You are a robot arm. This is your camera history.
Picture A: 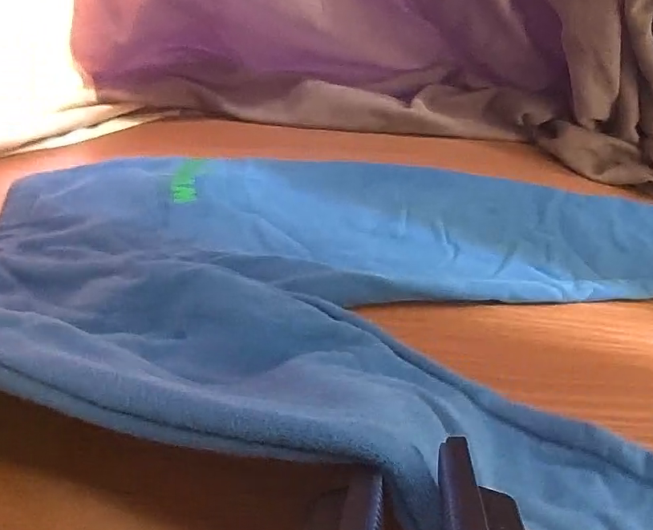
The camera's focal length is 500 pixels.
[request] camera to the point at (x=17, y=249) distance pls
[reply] 0.318 metres
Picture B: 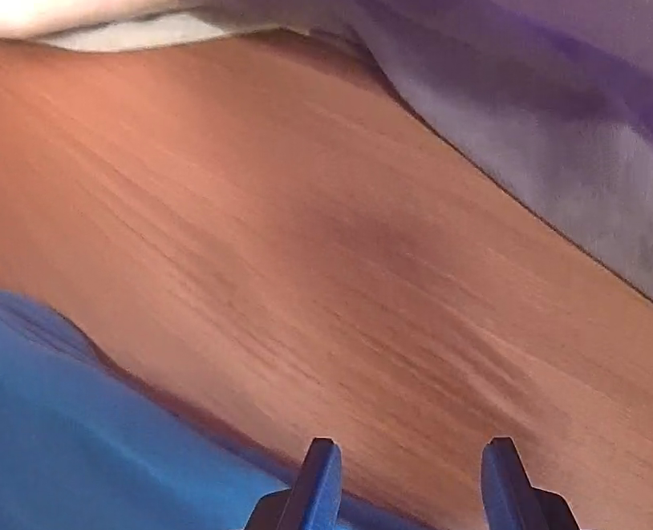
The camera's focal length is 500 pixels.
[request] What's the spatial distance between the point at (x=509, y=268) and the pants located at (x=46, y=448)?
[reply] 0.193 metres
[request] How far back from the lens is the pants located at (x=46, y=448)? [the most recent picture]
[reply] 0.156 metres
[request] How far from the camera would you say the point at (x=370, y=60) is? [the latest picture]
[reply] 0.216 metres
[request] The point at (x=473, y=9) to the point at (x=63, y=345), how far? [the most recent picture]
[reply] 0.206 metres
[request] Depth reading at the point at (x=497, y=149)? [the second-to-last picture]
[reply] 0.466 metres
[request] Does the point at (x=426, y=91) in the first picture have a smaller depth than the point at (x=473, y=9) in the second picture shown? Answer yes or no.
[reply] no
